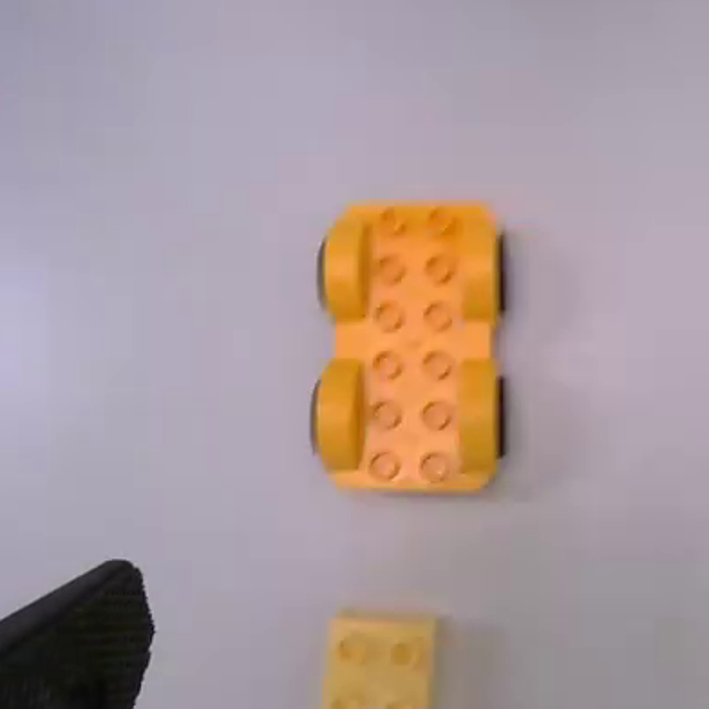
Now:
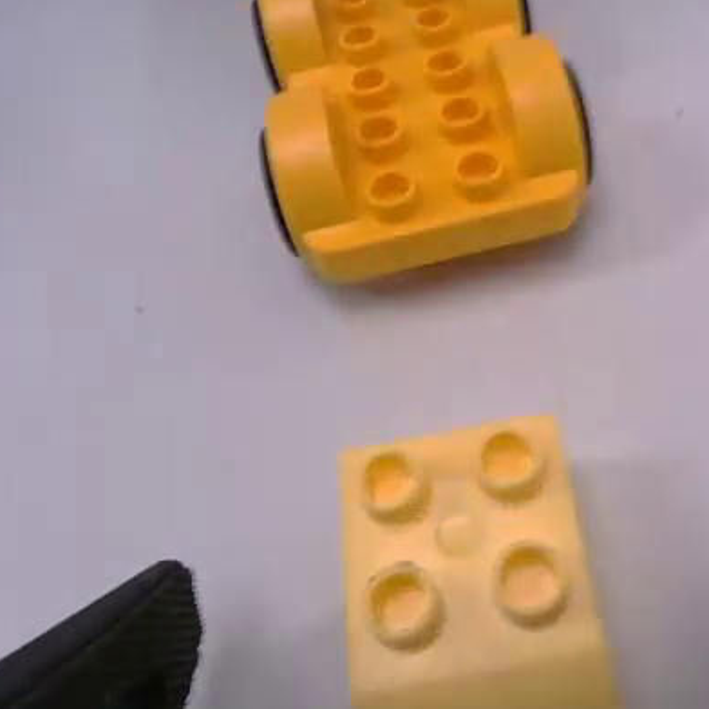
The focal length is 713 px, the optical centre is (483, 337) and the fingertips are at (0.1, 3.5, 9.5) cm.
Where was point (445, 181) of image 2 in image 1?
[415, 463]
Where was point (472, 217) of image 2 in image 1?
[426, 488]
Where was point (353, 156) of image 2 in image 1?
[365, 422]
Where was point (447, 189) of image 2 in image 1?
[416, 468]
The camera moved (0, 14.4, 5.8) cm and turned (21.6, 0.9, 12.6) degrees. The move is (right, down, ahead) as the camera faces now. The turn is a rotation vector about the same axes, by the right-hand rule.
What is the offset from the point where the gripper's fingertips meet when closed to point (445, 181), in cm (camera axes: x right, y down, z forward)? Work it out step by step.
In image 1: (415, 463)
Lens distortion: small
With the camera's turn undone = (415, 463) rotated by (-21.6, -0.9, -12.6) degrees = (459, 790)
Shift in y = 790 − 181 = 609 px
Pixels from centre = 790 − 337 = 453 px
Depth = (focal length × move down − pixels from centre × move ahead) ÷ shift = (713 × 14.4 − 453 × 5.8) ÷ 609 = (10267.2 − 2627.4) ÷ 609 = 7639.8 ÷ 609 = 12.5 cm
Right of the camera = (x − centre x) × depth ÷ focal length = (445 − 483) × 12.5 ÷ 713 = -0.7 cm
Down from the camera = (y − centre y) × depth ÷ focal length = (181 − 337) × 12.5 ÷ 713 = -2.7 cm
From the fingertips = (right, down, depth) − fingertips = (-0.7, -2.7, 12.5) − (0.1, 3.5, 9.5) = (-0.8, -6.2, 3.0) cm
Between the fingers? no
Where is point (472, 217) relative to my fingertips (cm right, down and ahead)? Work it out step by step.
In image 1: (426, 488)
Lens distortion: small
With the camera's turn undone = (426, 488) rotated by (-21.6, -0.9, -12.6) degrees = (477, 821)
Shift in y = 821 − 217 = 604 px
Pixels from centre = 821 − 337 = 484 px
Depth = (focal length × move down − pixels from centre × move ahead) ÷ shift = (713 × 14.4 − 484 × 5.8) ÷ 604 = (10267.2 − 2807.2) ÷ 604 = 7460 ÷ 604 = 12.4 cm
Right of the camera = (x − centre x) × depth ÷ focal length = (472 − 483) × 12.4 ÷ 713 = -0.2 cm
Down from the camera = (y − centre y) × depth ÷ focal length = (217 − 337) × 12.4 ÷ 713 = -2.1 cm
From the fingertips = (right, down, depth) − fingertips = (-0.2, -2.1, 12.4) − (0.1, 3.5, 9.5) = (-0.3, -5.6, 2.9) cm
Between the fingers? no
